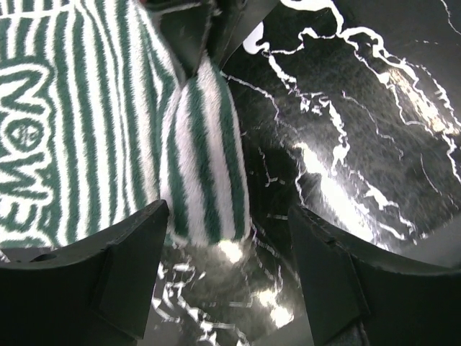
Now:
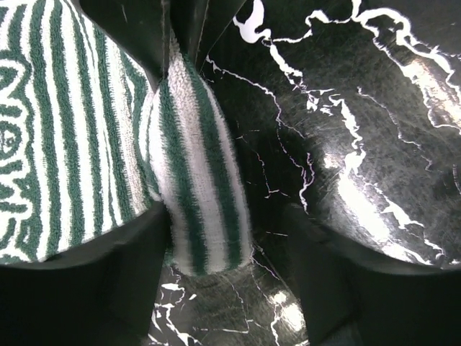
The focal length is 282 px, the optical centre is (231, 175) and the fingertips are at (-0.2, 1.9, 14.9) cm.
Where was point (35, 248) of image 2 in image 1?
[55, 230]
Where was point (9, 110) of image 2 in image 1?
[33, 108]
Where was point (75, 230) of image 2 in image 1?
[92, 214]
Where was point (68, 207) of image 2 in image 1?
[85, 193]
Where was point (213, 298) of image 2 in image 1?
[220, 276]
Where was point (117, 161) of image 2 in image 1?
[134, 149]
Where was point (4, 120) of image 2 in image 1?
[28, 117]
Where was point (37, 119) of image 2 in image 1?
[58, 116]
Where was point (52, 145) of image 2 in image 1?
[72, 139]
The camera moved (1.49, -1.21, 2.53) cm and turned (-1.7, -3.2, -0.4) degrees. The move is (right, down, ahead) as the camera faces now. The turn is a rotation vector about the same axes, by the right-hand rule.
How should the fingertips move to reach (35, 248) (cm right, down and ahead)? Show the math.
Match in image 1: (55, 230)
Lens distortion: small
With the camera's turn undone = (55, 230) rotated by (1.7, 3.2, 0.4) degrees = (77, 219)
Disparity in x = 77 - 35 = 42 px
Pixels from centre = 77 - 231 = -154 px
Depth = (focal length * move right - pixels from centre * move ahead) / disparity = (282 * 1.49 - (-154) * 2.53) / 42 = (420.18 - (-389.62)) / 42 = 809.8 / 42 = 19.3 cm
Right of the camera: about -13.6 cm
Down from the camera: about 5.0 cm
From the fingertips = (right, down, depth) - fingertips = (-13.6, 5.0, 19.3) - (-0.2, 1.9, 14.9) = (-13.4, 3.1, 4.4) cm
Is that point where the fingertips would close? no
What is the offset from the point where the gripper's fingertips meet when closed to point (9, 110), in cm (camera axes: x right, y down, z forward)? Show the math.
Match in image 1: (33, 108)
Lens distortion: small
With the camera's turn undone = (33, 108) rotated by (1.7, 3.2, 0.4) degrees = (55, 100)
Disparity in x = 55 - 9 = 46 px
Pixels from centre = 55 - 231 = -176 px
Depth = (focal length * move right - pixels from centre * move ahead) / disparity = (282 * 1.49 - (-176) * 2.53) / 46 = (420.18 - (-445.28)) / 46 = 865.46 / 46 = 18.8 cm
Right of the camera: about -15.1 cm
Down from the camera: about -4.4 cm
From the fingertips = (right, down, depth) - fingertips = (-15.1, -4.4, 18.8) - (-0.2, 1.9, 14.9) = (-14.9, -6.3, 3.9) cm
Is that point where the fingertips would close? no
